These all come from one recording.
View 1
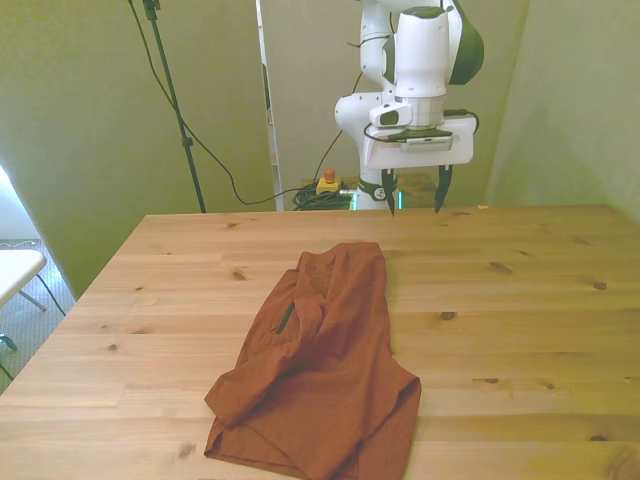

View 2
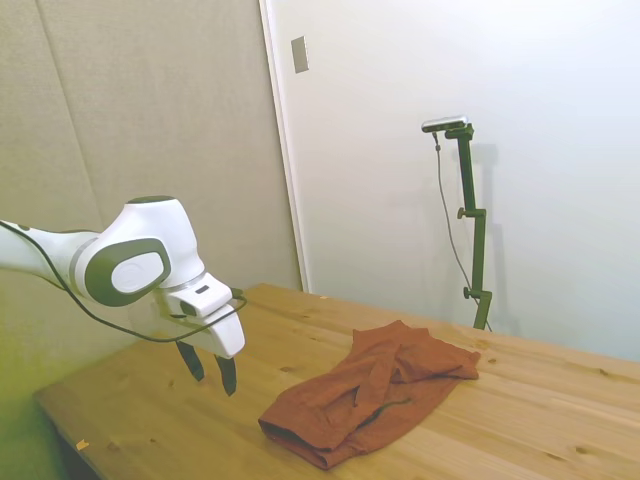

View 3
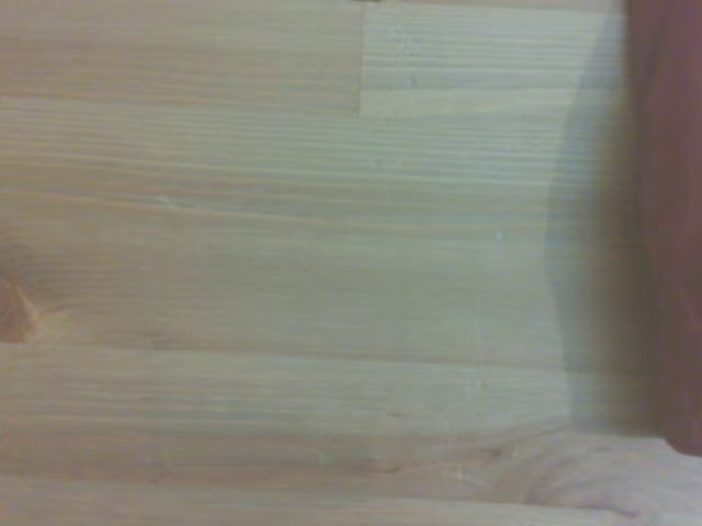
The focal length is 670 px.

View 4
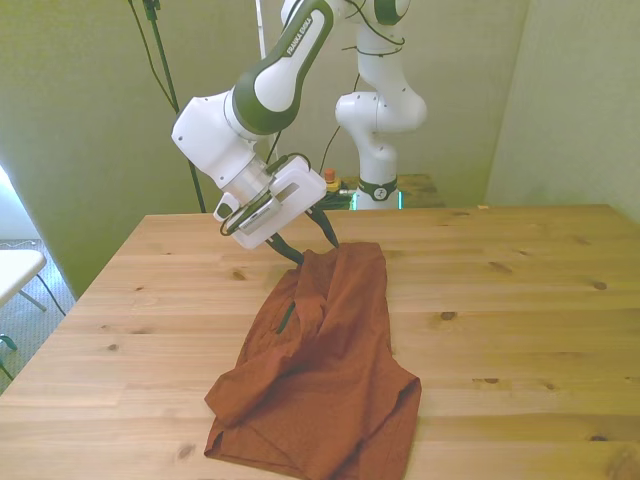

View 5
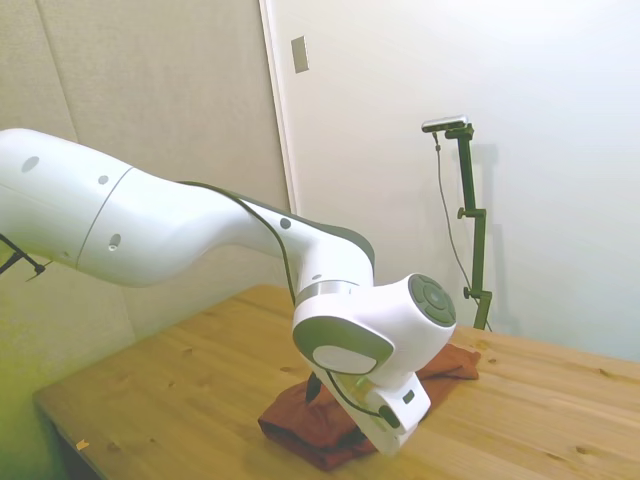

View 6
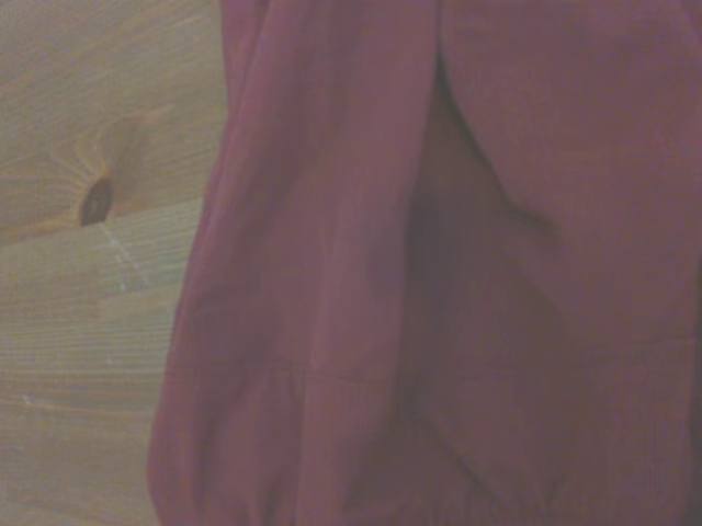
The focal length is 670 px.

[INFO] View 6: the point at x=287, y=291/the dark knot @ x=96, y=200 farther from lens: dark knot @ x=96, y=200
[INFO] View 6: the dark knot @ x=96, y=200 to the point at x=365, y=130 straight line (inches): 6.5
